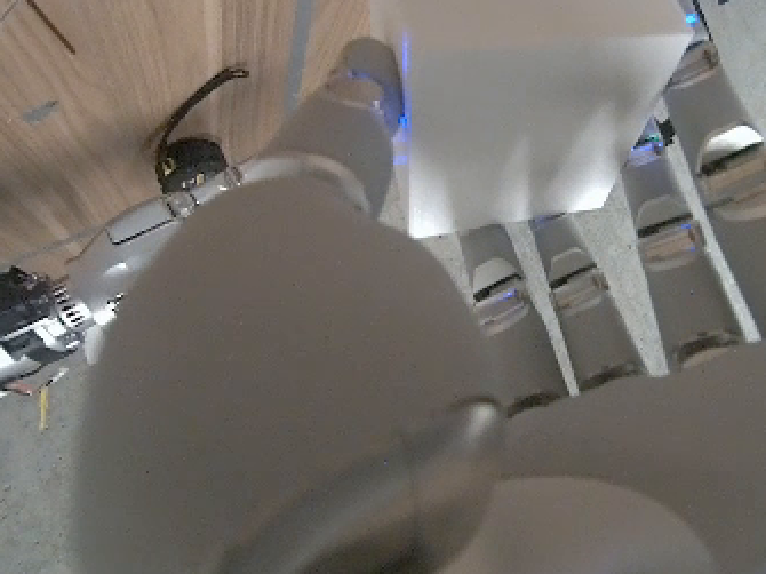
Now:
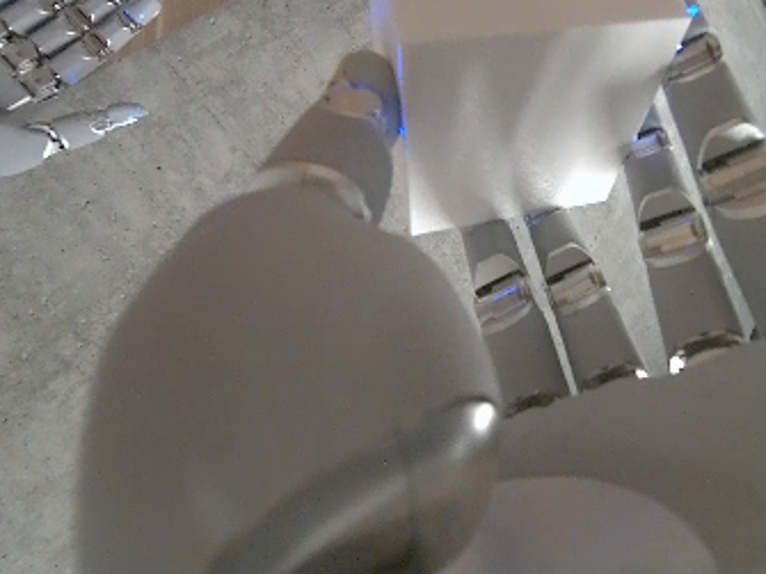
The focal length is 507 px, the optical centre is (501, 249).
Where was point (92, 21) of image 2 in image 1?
hidden
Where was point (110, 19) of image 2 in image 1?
hidden
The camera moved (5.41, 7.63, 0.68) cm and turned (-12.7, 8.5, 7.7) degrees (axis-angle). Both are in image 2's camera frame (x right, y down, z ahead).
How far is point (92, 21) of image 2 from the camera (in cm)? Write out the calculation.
In image 1: hidden, so can't triangulate
Estimated depth ≈ 41.4 cm
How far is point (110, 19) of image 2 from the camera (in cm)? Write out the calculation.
In image 1: hidden, so can't triangulate
Estimated depth ≈ 42.3 cm
